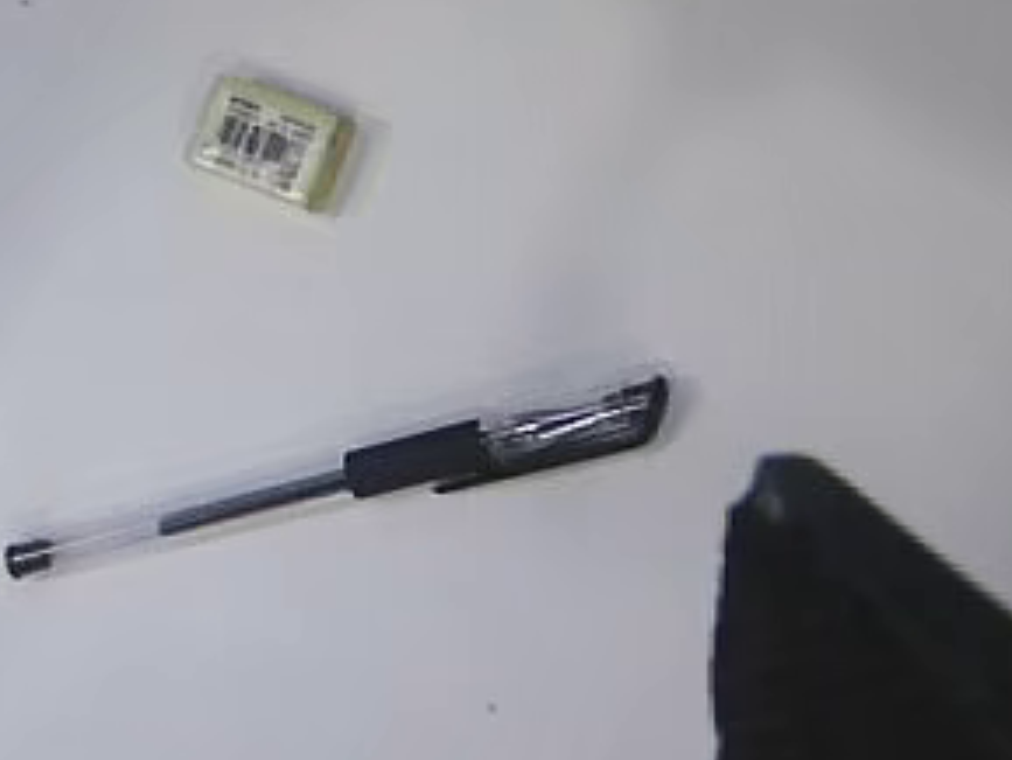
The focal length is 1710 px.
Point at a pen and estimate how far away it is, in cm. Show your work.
Location: (470, 453)
Edges: (4, 560), (663, 409)
Span in pixels = √((663 − 4)² + (560 − 409)²) = 676 px
True span ≈ 15.0 cm
Depth = focal length × true span / span in pixels = 1710 × 15.0 / 676 = 37.9 cm
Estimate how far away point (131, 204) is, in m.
0.40
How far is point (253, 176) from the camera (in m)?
0.37
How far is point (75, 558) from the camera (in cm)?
38.6
